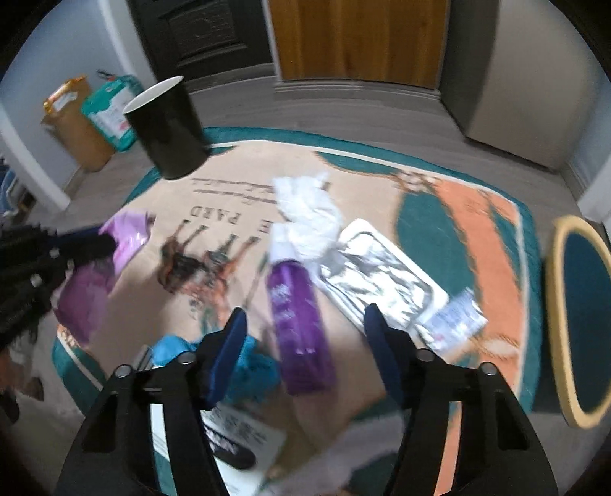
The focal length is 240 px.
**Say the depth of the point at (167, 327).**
roughly 17.0 centimeters

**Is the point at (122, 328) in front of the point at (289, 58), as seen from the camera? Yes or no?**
yes

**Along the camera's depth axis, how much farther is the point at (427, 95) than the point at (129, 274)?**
roughly 47.0 centimeters

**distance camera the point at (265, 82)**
roughly 92.6 centimeters

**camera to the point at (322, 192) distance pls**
roughly 20.1 centimeters

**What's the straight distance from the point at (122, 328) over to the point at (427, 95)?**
roughly 106.1 centimeters

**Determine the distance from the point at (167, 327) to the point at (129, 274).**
roughly 8.3 centimeters

